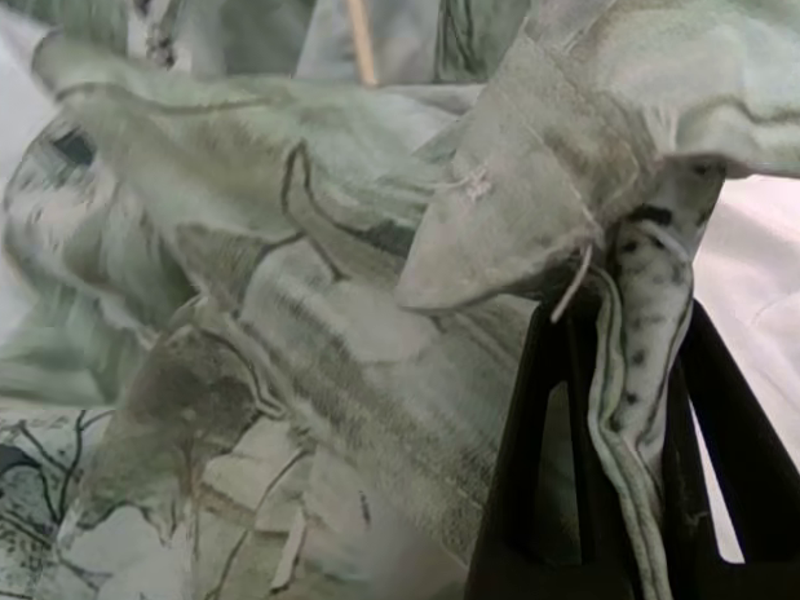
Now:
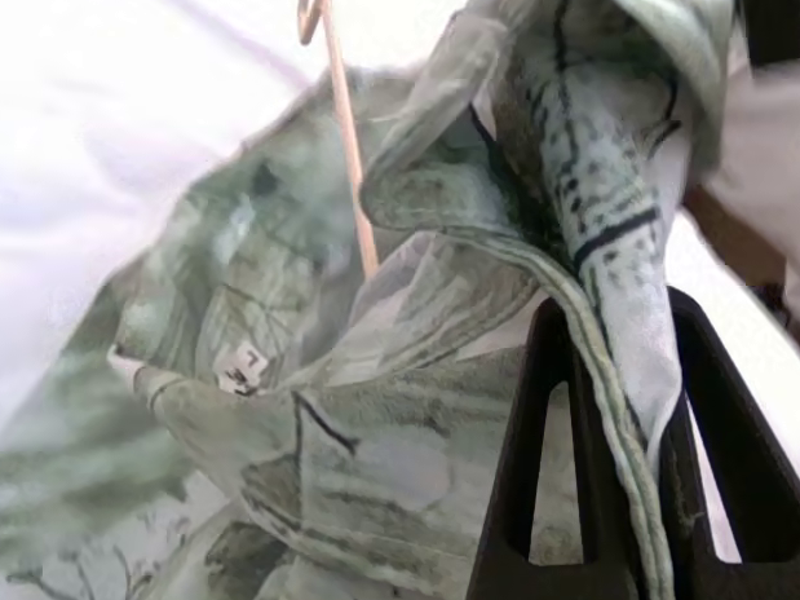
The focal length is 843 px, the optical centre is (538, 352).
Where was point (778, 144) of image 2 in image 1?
out of view
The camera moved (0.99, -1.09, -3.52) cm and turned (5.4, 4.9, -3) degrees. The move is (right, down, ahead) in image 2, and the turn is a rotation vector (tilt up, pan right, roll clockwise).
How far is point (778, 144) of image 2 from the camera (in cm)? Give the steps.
Same point in image 1: out of view, so can't triangulate
Depth ≈ 102.8 cm
